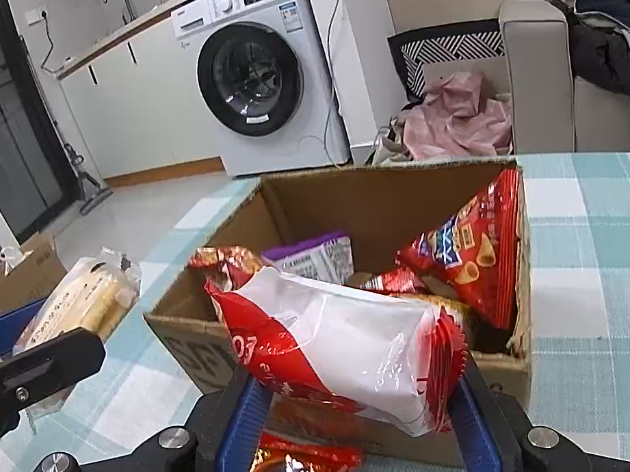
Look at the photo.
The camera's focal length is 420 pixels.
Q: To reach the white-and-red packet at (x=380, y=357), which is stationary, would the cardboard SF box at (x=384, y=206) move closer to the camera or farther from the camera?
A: Closer.
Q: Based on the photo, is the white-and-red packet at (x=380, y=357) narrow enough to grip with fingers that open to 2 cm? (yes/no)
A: No.
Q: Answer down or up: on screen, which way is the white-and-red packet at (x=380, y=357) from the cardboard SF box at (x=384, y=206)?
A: Down.
